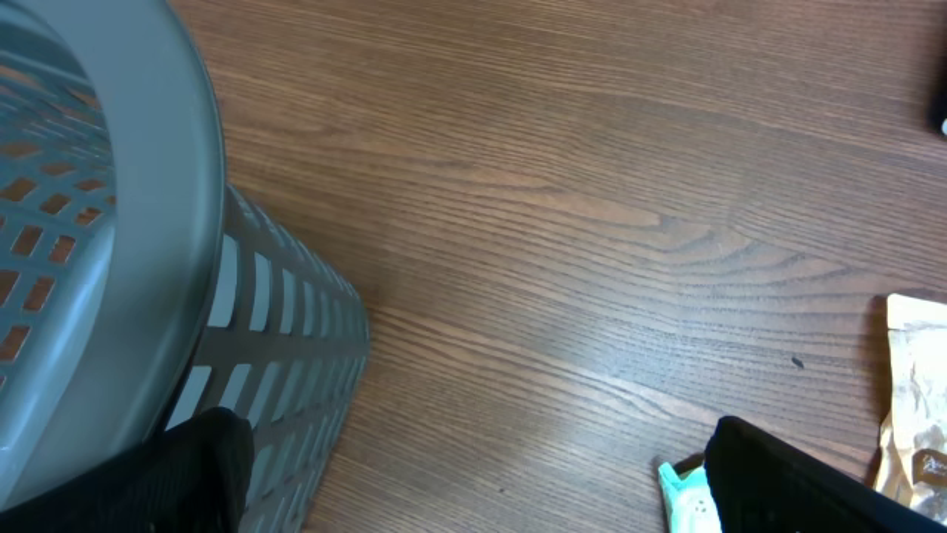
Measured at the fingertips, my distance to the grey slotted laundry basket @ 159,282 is 2.5 in.
